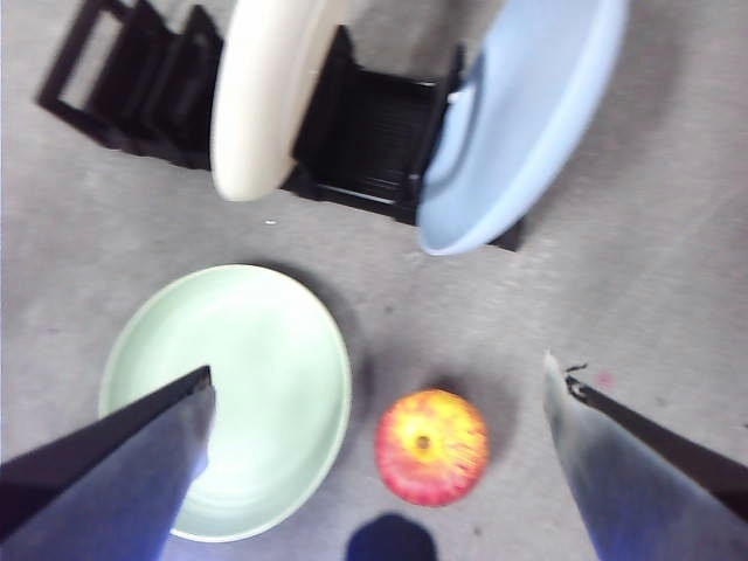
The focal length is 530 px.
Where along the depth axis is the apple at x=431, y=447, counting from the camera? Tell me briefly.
The estimated depth of the apple at x=431, y=447 from the camera is 12.3 in.

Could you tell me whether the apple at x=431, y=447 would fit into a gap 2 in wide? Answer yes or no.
no

